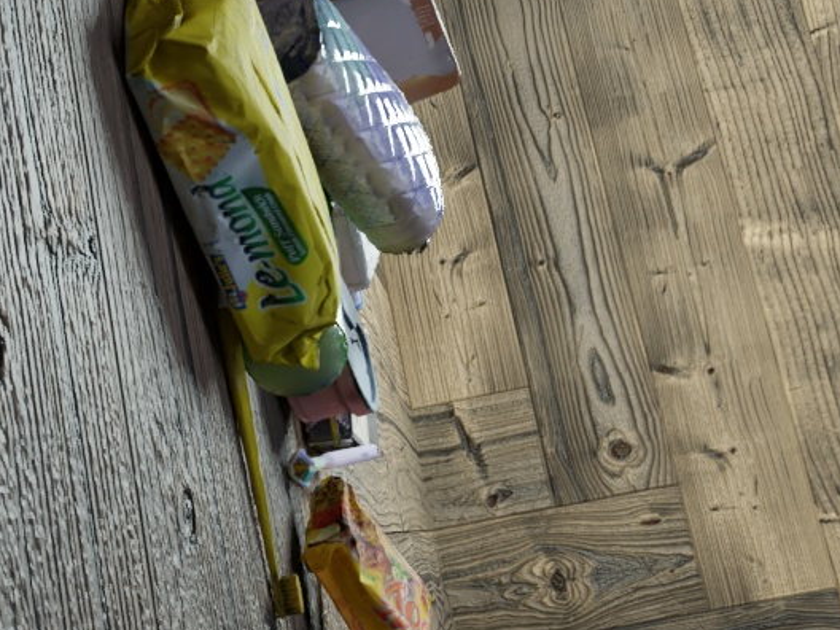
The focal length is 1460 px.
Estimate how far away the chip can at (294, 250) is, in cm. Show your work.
Edges: (270, 187), (279, 397)
Physical size parallel to the image plane ≈ 14.8 cm
Apparent size = sqrt((279 - 270)^2 + (397 - 187)^2) = 210 px
Depth = focal length * physical size / apparent size = 1460 * 14.8 / 210 = 102.9 cm
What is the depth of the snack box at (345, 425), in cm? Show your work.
Edges: (351, 327), (351, 449)
Physical size parallel to the image plane ≈ 10.5 cm
Apparent size = 449 - 327 = 122 px
Depth = focal length * physical size / apparent size = 1460 * 10.5 / 122 = 125.7 cm
